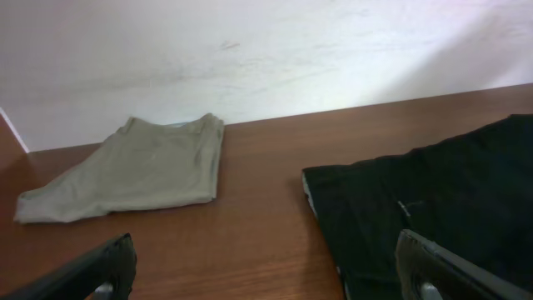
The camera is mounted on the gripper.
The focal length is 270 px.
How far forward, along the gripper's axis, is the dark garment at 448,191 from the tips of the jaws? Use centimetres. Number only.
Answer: 21.6
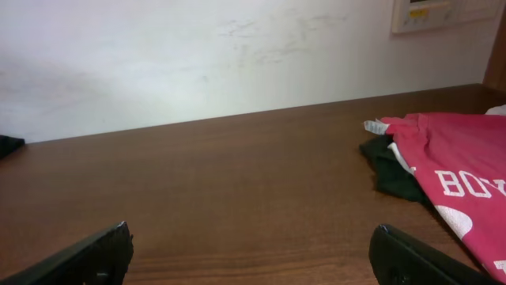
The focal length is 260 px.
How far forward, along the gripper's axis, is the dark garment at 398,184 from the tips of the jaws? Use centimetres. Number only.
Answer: 21.2
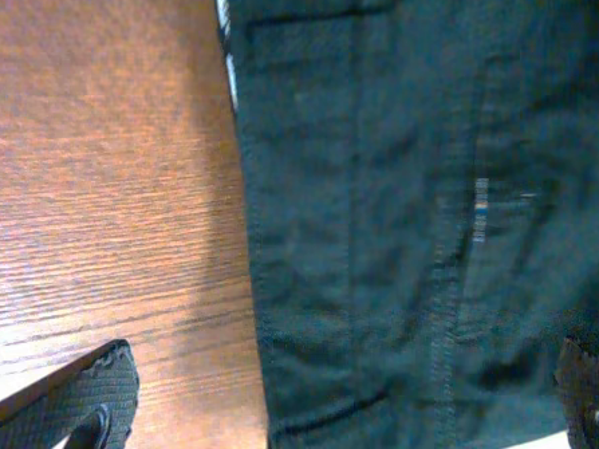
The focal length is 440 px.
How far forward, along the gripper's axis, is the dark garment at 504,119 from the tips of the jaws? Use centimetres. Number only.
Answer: 12.9
